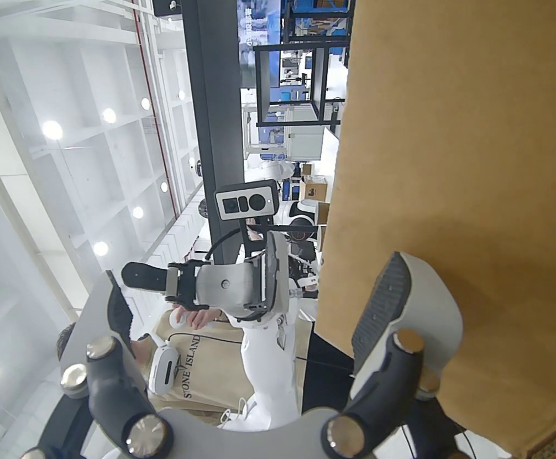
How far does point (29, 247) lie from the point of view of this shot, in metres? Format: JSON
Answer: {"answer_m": 3.062}
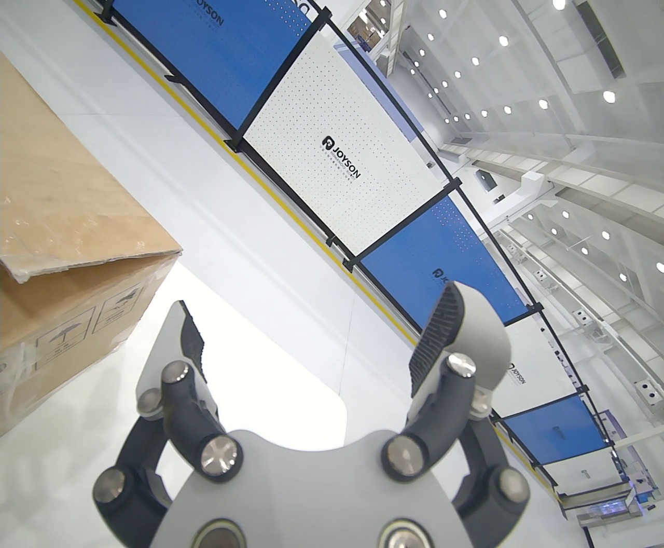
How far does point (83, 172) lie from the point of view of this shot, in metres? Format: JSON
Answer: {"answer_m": 0.164}
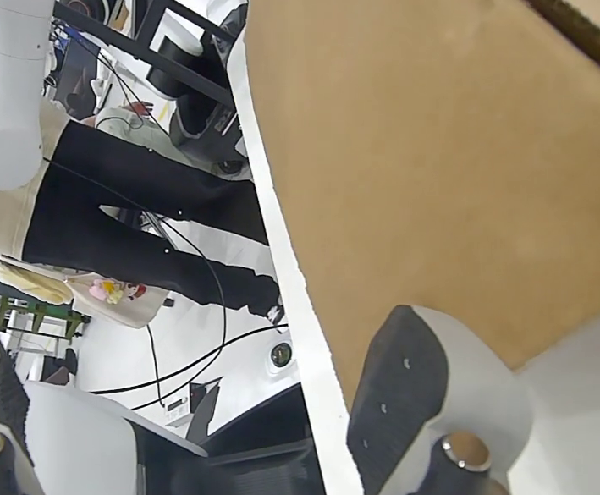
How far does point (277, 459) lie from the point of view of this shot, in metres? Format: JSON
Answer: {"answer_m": 0.621}
